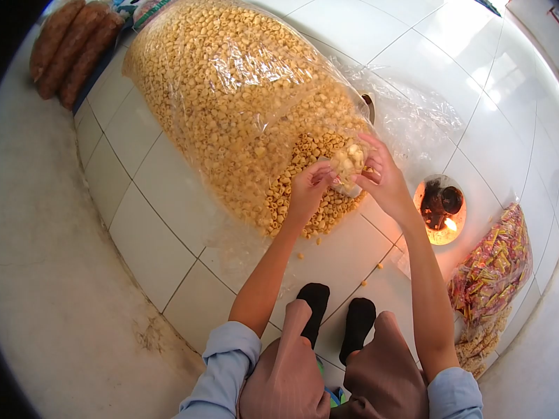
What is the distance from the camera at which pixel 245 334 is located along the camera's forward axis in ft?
0.87

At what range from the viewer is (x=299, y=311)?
30.9 centimetres

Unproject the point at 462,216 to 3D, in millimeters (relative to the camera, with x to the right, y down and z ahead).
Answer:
(532, 16, 456)

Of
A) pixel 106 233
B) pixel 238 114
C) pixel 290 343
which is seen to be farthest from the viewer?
pixel 106 233

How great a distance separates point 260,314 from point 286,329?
54mm

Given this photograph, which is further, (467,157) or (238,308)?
(467,157)

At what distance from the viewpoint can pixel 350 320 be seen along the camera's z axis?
508 millimetres

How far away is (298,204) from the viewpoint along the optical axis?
1.140 feet

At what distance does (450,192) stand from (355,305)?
0.40 metres

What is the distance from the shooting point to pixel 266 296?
31.8cm

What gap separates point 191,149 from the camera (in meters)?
0.46

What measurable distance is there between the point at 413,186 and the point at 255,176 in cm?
41.6

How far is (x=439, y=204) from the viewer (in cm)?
43.0

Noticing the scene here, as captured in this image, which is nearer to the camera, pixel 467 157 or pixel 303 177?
pixel 303 177

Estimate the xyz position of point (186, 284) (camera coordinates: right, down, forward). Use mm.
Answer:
(-296, 230, 600)

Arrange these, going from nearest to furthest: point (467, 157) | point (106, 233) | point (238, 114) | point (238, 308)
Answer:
point (238, 308) → point (238, 114) → point (467, 157) → point (106, 233)

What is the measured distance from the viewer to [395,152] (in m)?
0.45

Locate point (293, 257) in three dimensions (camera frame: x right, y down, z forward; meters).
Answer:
(0.036, 0.123, 0.536)

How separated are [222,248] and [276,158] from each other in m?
0.24

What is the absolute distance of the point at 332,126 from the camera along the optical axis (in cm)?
47.0

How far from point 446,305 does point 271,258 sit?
27.8 cm

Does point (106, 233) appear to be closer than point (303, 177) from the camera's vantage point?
No

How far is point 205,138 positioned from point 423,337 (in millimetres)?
555
